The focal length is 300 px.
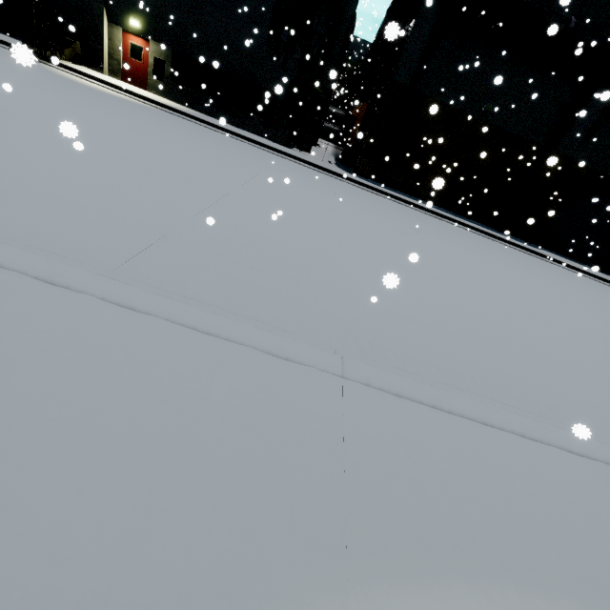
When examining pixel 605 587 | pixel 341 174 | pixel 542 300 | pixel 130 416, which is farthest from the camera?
pixel 341 174

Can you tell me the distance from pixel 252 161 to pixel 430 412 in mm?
12225

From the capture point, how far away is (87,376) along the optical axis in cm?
231

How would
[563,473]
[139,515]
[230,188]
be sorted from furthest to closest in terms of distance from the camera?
[230,188] > [563,473] > [139,515]

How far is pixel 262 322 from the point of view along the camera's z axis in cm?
389

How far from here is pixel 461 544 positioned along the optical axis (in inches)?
87.9

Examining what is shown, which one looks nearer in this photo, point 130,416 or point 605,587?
point 130,416

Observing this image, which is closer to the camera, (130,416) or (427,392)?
(130,416)

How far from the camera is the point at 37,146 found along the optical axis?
6.32m

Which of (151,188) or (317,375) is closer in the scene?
(317,375)

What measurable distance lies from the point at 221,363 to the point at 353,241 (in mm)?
6234

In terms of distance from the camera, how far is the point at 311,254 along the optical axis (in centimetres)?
650

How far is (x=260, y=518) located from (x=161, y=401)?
1.11 metres

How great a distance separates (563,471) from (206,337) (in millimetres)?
4024

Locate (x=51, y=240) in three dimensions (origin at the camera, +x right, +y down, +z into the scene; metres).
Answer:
(-3.27, -0.83, 3.94)

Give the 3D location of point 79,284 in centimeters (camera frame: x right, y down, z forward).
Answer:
(-224, -20, 304)

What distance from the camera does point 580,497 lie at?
119 inches

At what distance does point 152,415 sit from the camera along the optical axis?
7.37 ft

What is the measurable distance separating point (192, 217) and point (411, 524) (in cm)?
587

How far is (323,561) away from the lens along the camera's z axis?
6.10 feet

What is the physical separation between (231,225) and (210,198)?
1.43m

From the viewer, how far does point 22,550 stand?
1.49m

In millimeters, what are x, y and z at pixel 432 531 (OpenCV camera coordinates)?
(938, 1668, 2248)
